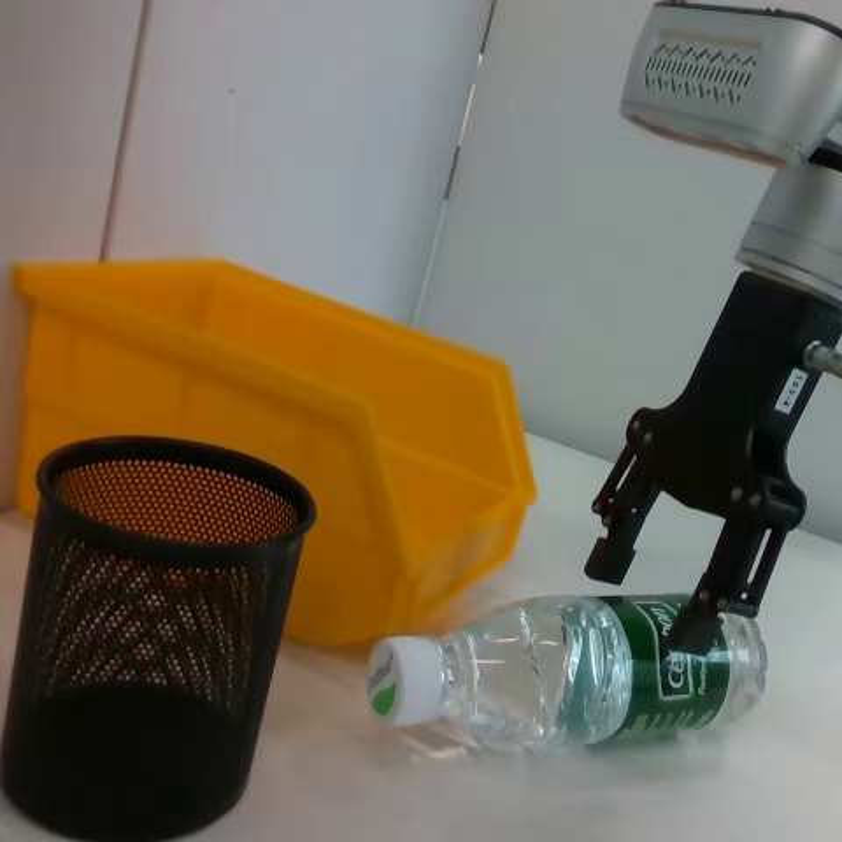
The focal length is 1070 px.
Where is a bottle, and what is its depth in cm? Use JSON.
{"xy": [551, 670], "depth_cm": 41.7}
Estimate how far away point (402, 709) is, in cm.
38.8
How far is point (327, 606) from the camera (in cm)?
45.1
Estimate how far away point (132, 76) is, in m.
0.492
